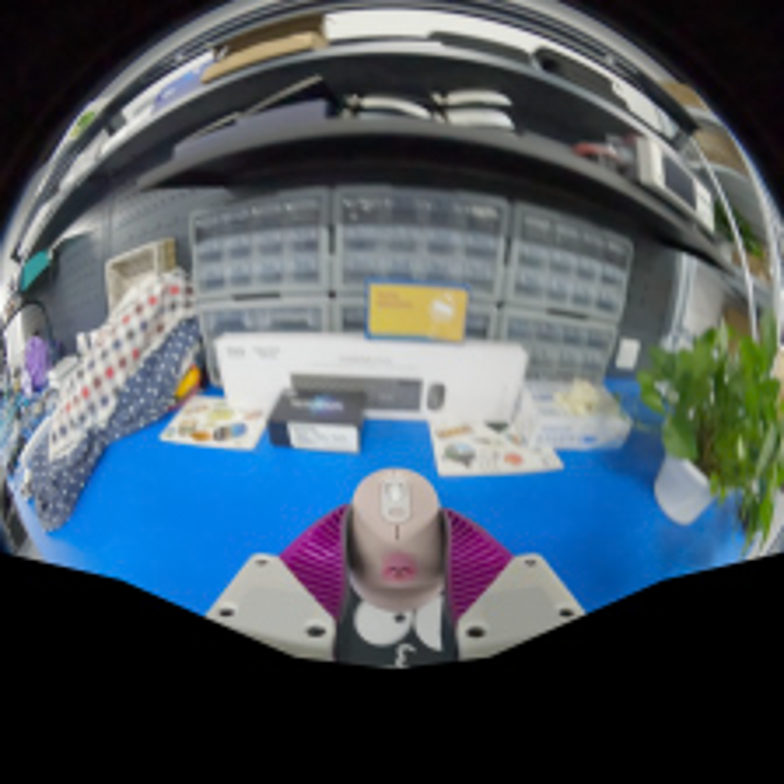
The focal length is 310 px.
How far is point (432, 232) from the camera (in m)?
0.446
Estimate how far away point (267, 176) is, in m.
0.518
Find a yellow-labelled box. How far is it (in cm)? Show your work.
Pixel: (414, 313)
Edge pixels: (367, 308), (462, 313)
Size in pixels = √((462 - 367)² + (313 - 308)²) = 95 px
True size ≈ 14.2 cm
Depth = focal length × true size / size in pixels = 310 × 14.2 / 95 = 46.3 cm
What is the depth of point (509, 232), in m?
0.439
